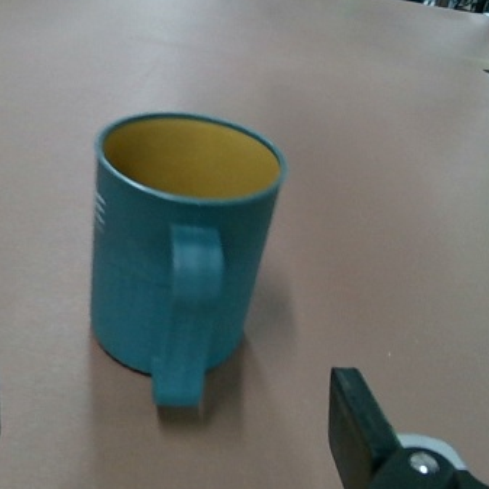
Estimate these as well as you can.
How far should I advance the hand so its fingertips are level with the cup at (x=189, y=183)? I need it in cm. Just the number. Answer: 11.5
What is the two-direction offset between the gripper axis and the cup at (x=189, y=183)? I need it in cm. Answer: 0.4 to the right; 4.3 up
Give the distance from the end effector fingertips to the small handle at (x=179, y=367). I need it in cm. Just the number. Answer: 4.5
